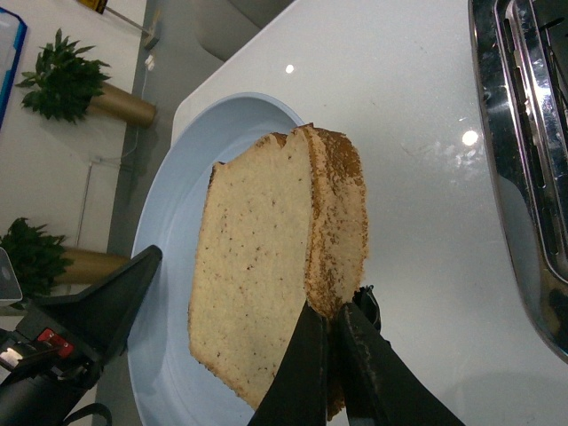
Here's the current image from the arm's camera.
the bread at pixel column 258, row 267 further from lens than the spot at column 442, row 191
(yes/no)
No
What's the depth to the spot at column 471, row 157? Use a full sentence.
The spot at column 471, row 157 lies at roughly 14.7 inches from the camera.
Estimate depth: the spot at column 548, row 67. Use a full sentence.
Relative to the camera, the spot at column 548, row 67 sits at a depth of 6.7 inches.
How far back from the lens is the spot at column 228, row 148? Use a full sentence.
The spot at column 228, row 148 has a depth from the camera of 9.1 inches.
What's the distance between the bread at pixel column 258, row 267 and the spot at column 471, row 157? Use a full sentence.
The vector from the bread at pixel column 258, row 267 to the spot at column 471, row 157 has a length of 12.5 inches.
Which one is less deep in the scene, the spot at column 406, row 36 or the spot at column 415, row 277? Use a full sentence.
Looking at the spot at column 406, row 36 and the spot at column 415, row 277, what sits nearer the lens is the spot at column 415, row 277.
How far away from the viewer does the spot at column 215, row 164 sit? Use a full sentence.
Along the camera's viewing axis, the spot at column 215, row 164 is 8.4 inches out.
